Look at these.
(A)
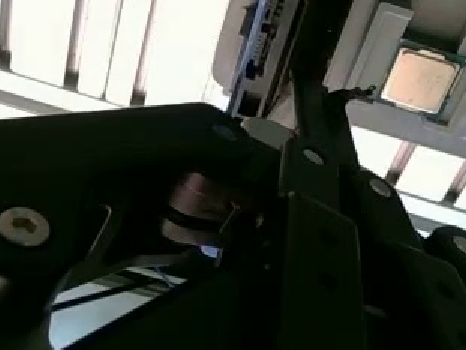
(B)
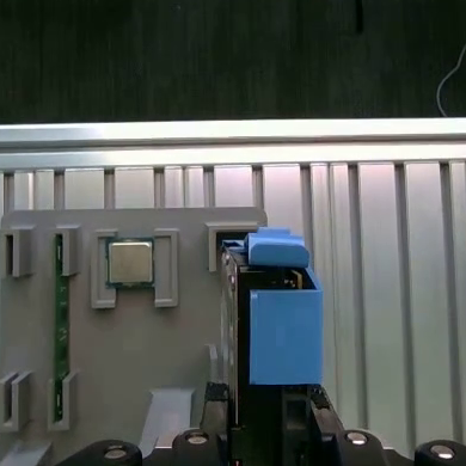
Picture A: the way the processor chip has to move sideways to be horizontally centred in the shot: left.
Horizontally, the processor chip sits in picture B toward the left.
